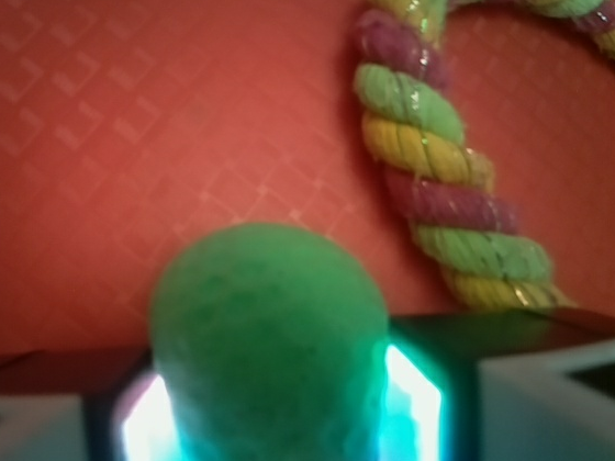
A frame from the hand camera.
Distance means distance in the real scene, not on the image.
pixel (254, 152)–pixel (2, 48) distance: 5.5 cm
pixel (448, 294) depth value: 7.9 cm
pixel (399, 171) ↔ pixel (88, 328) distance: 6.5 cm
